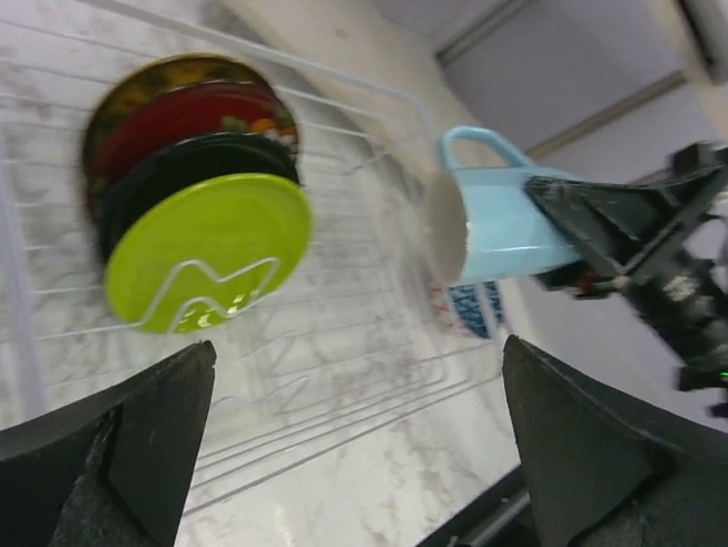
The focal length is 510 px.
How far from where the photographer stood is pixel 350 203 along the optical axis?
0.596 m

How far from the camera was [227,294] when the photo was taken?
1.223 feet

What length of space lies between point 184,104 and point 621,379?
2.442 feet

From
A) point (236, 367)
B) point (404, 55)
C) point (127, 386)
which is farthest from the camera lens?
point (404, 55)

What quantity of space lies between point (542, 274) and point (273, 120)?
23.9 centimetres

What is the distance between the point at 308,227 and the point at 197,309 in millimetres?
101

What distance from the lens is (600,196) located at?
32.7 centimetres

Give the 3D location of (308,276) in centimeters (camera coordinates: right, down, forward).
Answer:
(-5.6, 0.3, 50.9)

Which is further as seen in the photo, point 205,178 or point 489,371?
point 489,371

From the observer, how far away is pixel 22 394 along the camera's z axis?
306mm

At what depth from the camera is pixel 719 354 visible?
0.349 m

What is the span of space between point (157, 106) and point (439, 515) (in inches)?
18.43

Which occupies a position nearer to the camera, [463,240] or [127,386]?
[127,386]

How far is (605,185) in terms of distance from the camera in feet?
1.070

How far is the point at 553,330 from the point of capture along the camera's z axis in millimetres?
836

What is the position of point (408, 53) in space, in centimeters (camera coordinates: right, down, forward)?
(6.0, -29.7, 68.9)

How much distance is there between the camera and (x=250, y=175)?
0.311 meters

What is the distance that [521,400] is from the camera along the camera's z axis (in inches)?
5.13

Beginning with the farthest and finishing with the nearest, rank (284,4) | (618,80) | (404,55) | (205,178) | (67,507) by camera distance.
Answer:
(618,80)
(404,55)
(284,4)
(205,178)
(67,507)

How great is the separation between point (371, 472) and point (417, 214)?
350 mm

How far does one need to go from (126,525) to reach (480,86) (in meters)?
0.911

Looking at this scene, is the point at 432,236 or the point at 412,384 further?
the point at 412,384

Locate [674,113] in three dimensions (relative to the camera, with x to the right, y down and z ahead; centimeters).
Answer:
(43.3, -22.3, 70.4)
